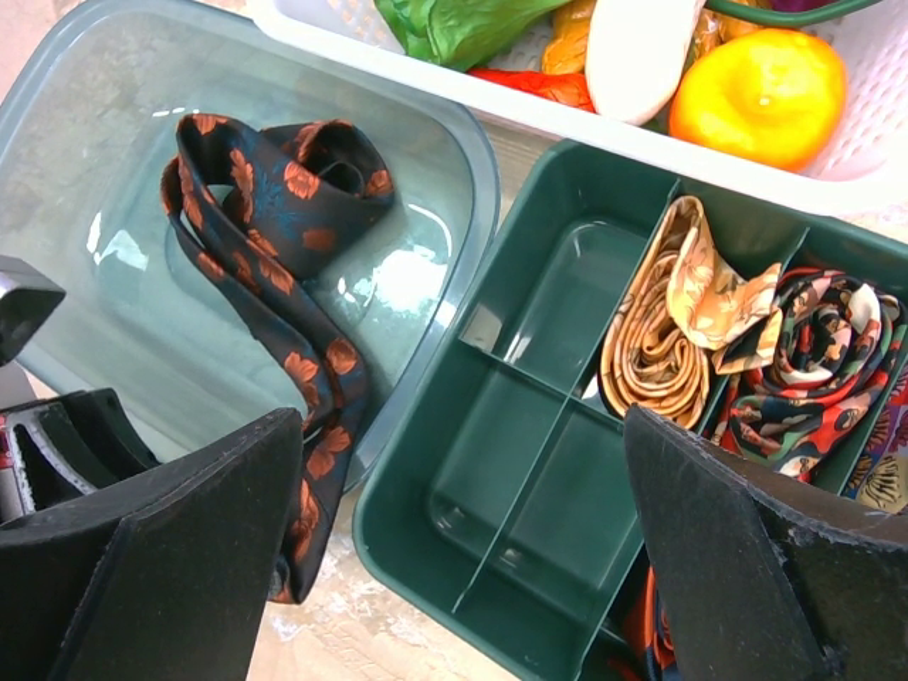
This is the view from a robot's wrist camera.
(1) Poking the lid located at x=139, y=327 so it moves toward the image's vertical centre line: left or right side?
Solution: left
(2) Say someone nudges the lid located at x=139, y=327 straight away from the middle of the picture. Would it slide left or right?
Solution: left
